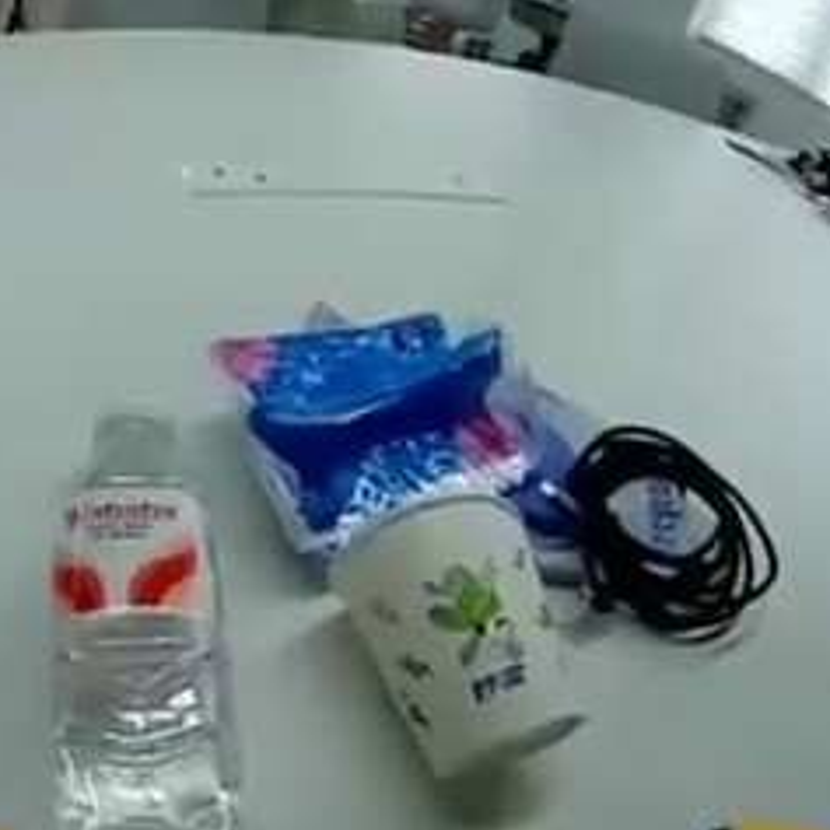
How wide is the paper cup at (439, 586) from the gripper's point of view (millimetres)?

58 millimetres.

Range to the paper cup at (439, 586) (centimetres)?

22.9 centimetres.

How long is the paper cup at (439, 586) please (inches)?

3.4 inches.

